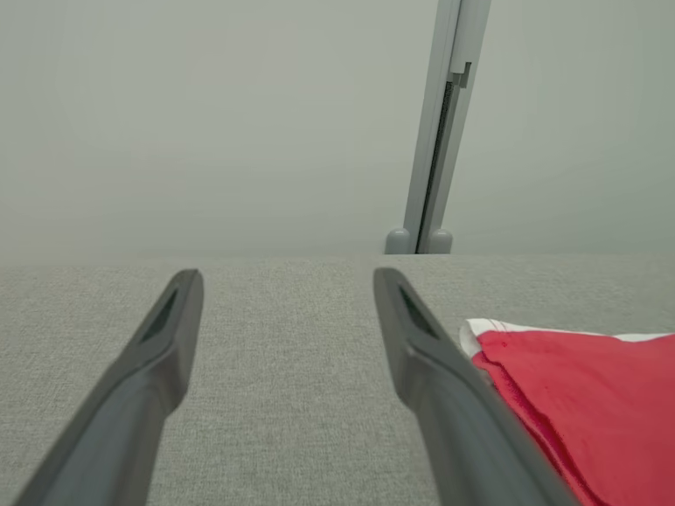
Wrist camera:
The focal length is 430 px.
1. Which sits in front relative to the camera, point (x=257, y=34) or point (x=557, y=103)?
point (x=257, y=34)
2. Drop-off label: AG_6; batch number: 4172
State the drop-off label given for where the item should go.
The drop-off label is AG_6.
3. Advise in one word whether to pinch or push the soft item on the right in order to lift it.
Pinch
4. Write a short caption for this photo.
Gripper over a grey surface beside folded cloth
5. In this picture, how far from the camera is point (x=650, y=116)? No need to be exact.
~0.69 meters
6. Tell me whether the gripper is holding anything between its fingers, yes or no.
No, the gap is empty.
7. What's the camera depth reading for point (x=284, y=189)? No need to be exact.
~0.69 meters
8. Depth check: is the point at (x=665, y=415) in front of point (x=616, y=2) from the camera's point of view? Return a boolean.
true
